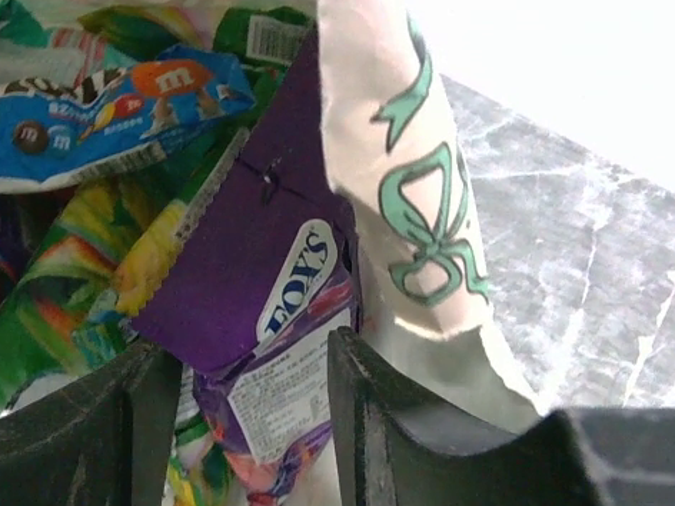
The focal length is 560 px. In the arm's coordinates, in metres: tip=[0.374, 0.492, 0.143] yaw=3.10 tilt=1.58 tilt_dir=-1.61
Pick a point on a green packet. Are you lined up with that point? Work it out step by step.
Green packet: at (266, 37)
Where the gripper would land if lowered vertically: (240, 495)
Gap right in the picture ~ -0.002 m
Gap up in the picture ~ 0.162 m
Picture right, in the arm's axes = (cos(yaw), sin(yaw)) = (cos(3.10), sin(3.10)) = (-0.999, 0.042)
Picture up, in the arm's axes = (-sin(yaw), cos(yaw)) = (-0.042, -0.999)
Move = gap right * picture right + gap up * picture up = -0.002 * (-0.999, 0.042) + 0.162 * (-0.042, -0.999) = (-0.005, -0.162) m
Goal = tip + move = (0.374, 0.492) + (-0.005, -0.162) = (0.369, 0.330) m
Distance to move = sqrt((-0.005)**2 + (-0.162)**2) = 0.162 m
Lined up (within 0.02 m)? 0.162 >= 0.02, so no
